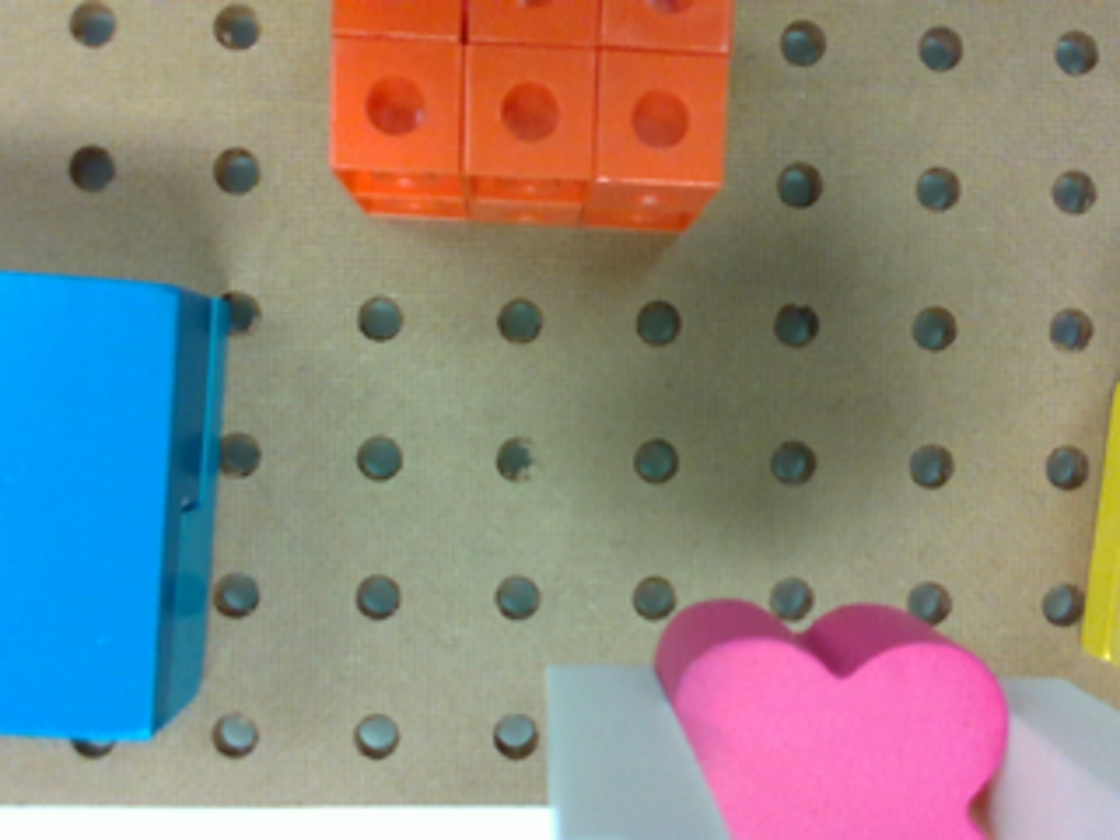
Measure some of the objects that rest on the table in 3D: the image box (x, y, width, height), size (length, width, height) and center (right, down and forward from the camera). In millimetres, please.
1. orange cube block: [329, 38, 133, 165]; [20, 18, 39]; [-24, -45, 175] mm
2. orange cube block: [584, 52, 144, 179]; [21, 19, 39]; [14, -43, 176] mm

